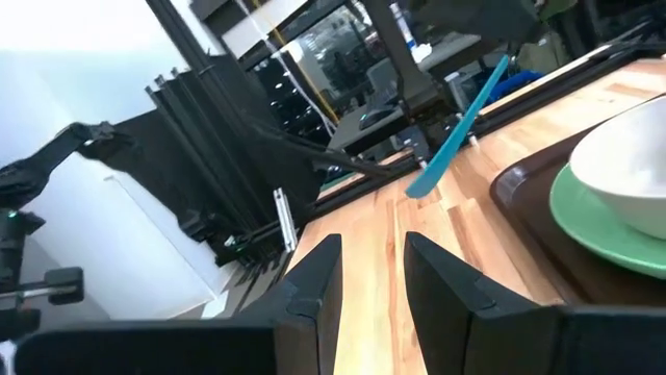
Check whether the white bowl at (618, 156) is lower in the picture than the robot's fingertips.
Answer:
No.
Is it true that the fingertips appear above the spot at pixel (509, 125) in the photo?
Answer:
No.
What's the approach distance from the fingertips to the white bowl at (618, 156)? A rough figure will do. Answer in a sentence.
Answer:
Looking down the gripper's axis, the fingertips are behind the white bowl at (618, 156) by 9 inches.
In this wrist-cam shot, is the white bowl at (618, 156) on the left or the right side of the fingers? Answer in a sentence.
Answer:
The lateral correction needed for the white bowl at (618, 156) is to the right.
